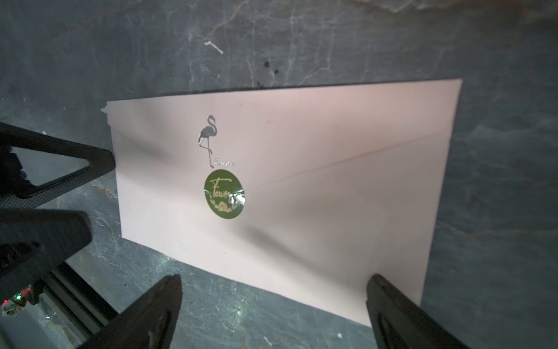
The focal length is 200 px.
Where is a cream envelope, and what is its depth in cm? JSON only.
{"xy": [338, 154], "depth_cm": 9.4}
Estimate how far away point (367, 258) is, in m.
0.096
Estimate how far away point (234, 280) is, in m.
0.133
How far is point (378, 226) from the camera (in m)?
0.092
